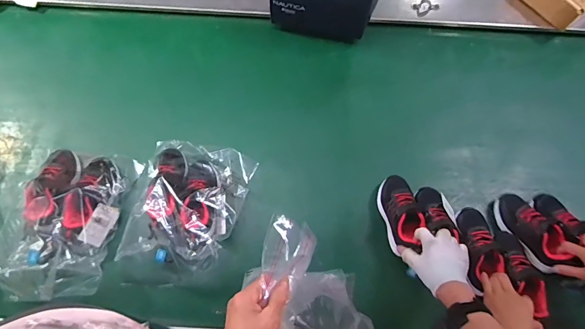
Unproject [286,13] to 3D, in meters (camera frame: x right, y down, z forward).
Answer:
(-0.015, -0.373, 0.891)

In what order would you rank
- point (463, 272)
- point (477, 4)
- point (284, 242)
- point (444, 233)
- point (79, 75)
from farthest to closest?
point (477, 4) > point (79, 75) > point (444, 233) > point (463, 272) > point (284, 242)

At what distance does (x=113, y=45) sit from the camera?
0.94m

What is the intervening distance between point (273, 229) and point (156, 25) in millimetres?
740

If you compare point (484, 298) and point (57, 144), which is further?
point (57, 144)

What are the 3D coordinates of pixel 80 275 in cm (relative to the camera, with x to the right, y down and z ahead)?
(-38.8, 20.3, 66.3)

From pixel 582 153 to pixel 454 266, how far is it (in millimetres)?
527

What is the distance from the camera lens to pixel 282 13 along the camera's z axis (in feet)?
2.94

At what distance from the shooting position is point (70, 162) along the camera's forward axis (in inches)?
30.09

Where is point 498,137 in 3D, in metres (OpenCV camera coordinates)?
(0.504, -0.066, 0.887)

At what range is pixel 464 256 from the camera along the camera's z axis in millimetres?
646

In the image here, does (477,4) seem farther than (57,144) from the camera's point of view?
Yes

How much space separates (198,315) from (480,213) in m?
0.61

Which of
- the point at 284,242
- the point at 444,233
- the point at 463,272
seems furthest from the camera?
the point at 444,233

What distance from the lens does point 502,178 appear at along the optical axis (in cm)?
83.0

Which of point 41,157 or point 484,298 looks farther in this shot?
point 41,157

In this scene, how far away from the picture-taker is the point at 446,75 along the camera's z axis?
0.94 meters

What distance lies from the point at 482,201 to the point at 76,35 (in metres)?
1.07

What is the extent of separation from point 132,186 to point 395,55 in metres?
0.73

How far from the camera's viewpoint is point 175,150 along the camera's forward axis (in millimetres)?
784

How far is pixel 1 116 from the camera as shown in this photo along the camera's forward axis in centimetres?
83.9

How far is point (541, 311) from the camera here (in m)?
0.66

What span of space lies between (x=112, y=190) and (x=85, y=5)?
1.780 feet
